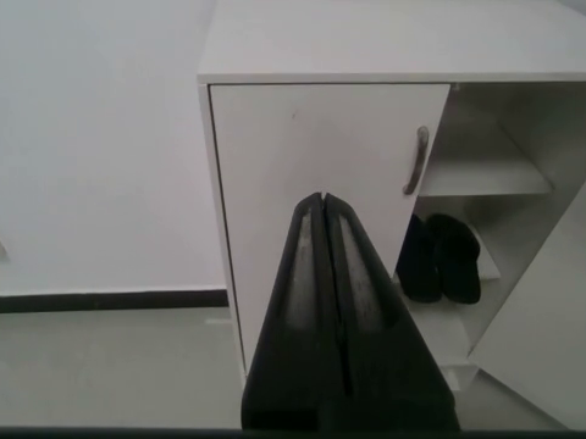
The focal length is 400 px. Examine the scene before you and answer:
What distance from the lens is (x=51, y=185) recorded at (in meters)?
0.744

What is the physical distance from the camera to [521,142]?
0.648 m

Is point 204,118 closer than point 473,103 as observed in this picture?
Yes

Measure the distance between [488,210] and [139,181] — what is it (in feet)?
2.151

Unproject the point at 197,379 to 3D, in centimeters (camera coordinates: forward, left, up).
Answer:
(89.1, 21.6, -36.1)

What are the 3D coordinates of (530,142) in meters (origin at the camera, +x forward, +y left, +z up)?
(0.628, -0.371, 0.121)

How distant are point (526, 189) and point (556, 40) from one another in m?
0.215

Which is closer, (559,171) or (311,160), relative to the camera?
(311,160)

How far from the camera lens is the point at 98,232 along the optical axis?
83.1cm

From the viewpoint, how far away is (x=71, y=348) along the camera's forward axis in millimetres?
931

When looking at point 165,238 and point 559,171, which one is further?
point 165,238

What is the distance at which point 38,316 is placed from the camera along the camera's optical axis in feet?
3.221

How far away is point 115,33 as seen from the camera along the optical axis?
57.8 centimetres

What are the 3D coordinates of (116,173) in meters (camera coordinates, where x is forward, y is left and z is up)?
(0.734, 0.326, 0.084)

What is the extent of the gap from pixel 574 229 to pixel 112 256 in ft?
2.803

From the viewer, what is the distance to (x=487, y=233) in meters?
0.753

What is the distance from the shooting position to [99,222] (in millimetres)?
813

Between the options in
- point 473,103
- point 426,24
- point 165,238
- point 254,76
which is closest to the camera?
point 254,76

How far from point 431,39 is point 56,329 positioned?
3.315 ft

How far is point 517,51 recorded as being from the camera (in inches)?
15.72

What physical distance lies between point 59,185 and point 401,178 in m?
0.633

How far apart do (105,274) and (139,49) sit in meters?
0.545

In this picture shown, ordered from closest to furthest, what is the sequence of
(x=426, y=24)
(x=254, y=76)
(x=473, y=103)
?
(x=254, y=76), (x=426, y=24), (x=473, y=103)
